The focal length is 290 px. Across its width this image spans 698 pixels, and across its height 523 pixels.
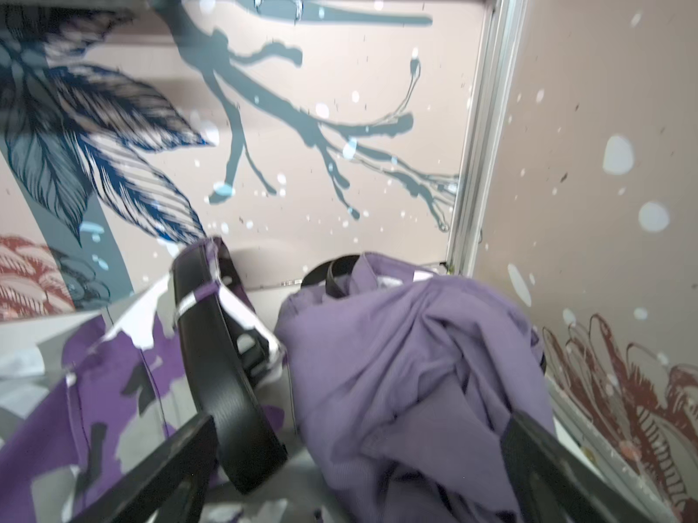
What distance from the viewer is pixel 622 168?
10.12 inches

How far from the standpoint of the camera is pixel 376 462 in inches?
8.95

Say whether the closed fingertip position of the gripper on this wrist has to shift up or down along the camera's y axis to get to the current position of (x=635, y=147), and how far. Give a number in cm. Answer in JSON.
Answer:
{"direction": "up", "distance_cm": 14.2}

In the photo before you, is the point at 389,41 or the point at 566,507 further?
the point at 389,41

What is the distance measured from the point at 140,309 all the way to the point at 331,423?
0.763 ft

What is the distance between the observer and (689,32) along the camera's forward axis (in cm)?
19.9

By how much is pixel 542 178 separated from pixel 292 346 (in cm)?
35.1

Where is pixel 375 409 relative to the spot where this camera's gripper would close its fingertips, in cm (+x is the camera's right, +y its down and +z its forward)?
(1.8, 6.6, 15.1)

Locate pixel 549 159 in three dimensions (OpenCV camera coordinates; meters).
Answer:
(0.242, -0.114, 0.342)

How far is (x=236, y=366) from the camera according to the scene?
213 mm

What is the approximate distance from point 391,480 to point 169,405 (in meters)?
0.18

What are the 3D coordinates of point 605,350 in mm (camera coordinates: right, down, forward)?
(272, 88, 300)

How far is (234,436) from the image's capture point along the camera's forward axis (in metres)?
0.20

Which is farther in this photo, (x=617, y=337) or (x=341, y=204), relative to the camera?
(x=341, y=204)

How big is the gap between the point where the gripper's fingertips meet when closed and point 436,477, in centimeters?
11.6

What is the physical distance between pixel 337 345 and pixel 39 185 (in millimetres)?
465

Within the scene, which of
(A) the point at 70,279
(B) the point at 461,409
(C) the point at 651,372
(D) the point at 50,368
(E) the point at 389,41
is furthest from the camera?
(A) the point at 70,279

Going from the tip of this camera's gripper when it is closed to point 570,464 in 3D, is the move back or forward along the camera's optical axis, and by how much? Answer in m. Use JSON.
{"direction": "back", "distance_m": 0.027}

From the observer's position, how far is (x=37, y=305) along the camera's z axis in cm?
47.7

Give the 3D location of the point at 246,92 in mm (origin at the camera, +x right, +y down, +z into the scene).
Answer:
(-140, -217, 407)

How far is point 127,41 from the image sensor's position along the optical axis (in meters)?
0.36

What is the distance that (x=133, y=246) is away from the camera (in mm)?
470

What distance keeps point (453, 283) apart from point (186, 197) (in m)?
0.40

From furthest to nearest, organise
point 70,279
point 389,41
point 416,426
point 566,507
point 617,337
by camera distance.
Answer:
point 70,279, point 389,41, point 617,337, point 416,426, point 566,507

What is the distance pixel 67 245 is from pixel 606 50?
70.1 centimetres

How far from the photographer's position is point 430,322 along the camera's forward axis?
271mm

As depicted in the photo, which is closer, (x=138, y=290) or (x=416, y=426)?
(x=416, y=426)
